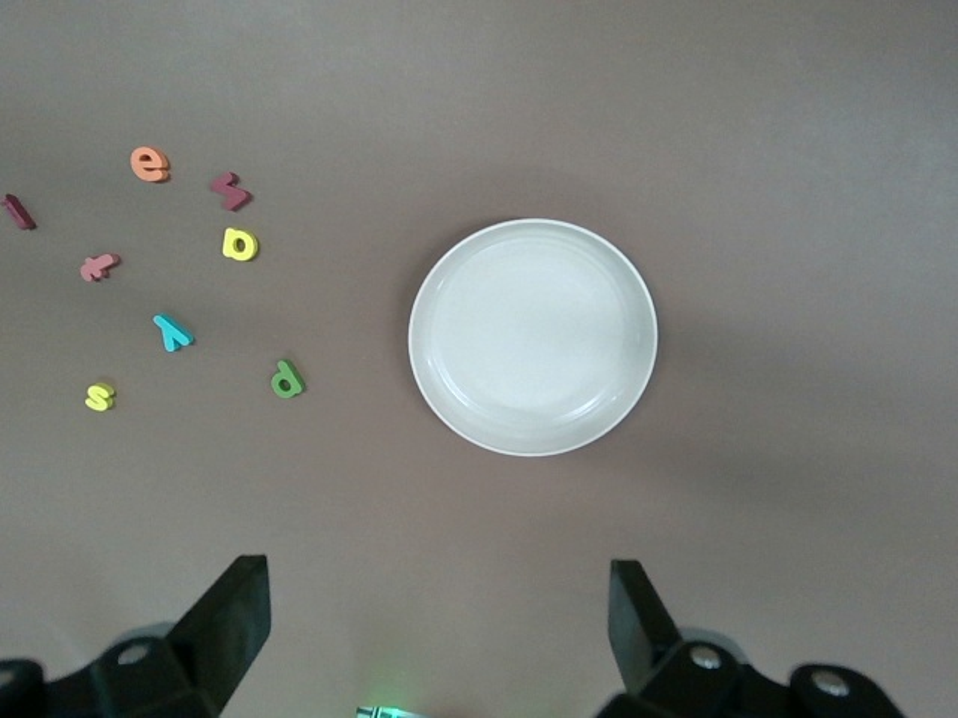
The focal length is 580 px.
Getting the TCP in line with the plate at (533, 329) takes 5.6 cm to the right and 4.9 cm up.
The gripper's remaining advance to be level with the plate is 32.4 cm.
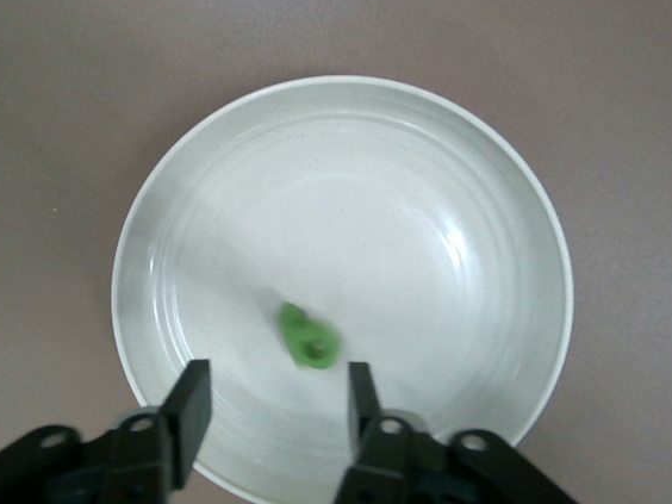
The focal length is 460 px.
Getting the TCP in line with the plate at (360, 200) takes 3.4 cm to the right and 6.2 cm up.
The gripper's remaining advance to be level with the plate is 5.6 cm.
